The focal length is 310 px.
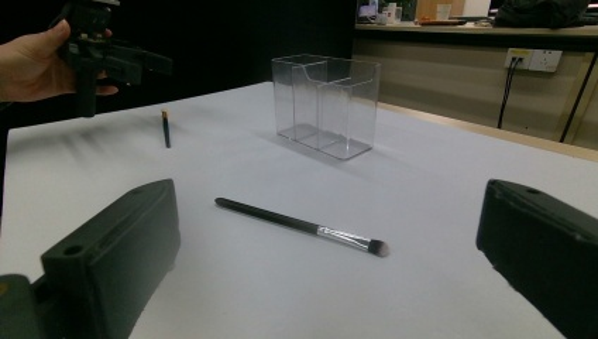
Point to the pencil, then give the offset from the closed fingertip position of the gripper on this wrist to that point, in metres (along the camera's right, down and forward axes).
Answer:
(165, 129), offset (-0.198, -0.063, 0.323)

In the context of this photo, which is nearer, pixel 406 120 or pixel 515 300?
pixel 515 300

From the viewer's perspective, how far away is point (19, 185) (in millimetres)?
320

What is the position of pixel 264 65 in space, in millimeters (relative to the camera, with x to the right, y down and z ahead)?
(-127, -386, 1146)

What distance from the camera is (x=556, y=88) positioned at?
117.6 cm

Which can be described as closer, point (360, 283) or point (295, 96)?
point (360, 283)

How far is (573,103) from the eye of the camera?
116.1 centimetres

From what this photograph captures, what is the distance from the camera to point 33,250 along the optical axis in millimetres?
231

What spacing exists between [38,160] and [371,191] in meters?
0.400

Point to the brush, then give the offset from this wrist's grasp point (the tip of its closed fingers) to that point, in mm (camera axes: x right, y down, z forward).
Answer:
(303, 226), offset (-5, 39, 128)

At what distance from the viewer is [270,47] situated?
3.746ft

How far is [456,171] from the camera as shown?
1.051ft

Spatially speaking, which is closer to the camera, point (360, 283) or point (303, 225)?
point (360, 283)

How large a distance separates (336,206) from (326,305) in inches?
4.04

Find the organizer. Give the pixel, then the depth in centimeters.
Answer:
(326, 106), 33.8 centimeters

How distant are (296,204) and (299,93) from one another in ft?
0.487

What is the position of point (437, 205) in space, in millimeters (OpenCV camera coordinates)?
(122, 32, 267)

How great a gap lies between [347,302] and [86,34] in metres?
0.449

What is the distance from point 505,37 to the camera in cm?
120.0

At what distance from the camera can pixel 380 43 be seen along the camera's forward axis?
5.064 ft
